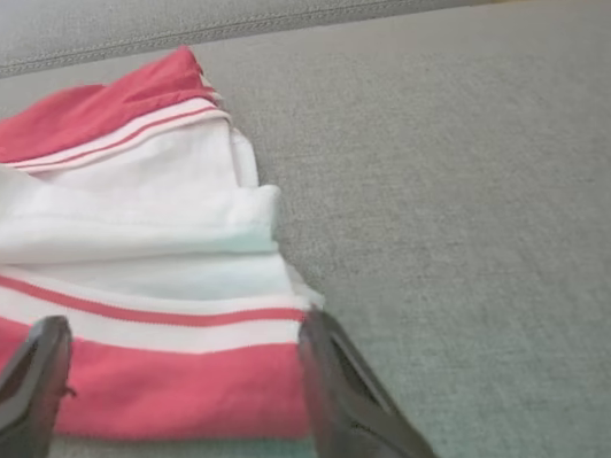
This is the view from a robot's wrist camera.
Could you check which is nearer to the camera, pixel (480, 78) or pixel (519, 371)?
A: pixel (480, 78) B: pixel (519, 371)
B
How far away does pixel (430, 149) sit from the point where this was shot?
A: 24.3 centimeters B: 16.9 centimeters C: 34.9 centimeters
A
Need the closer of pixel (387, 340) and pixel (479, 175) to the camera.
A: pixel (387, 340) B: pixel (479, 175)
A
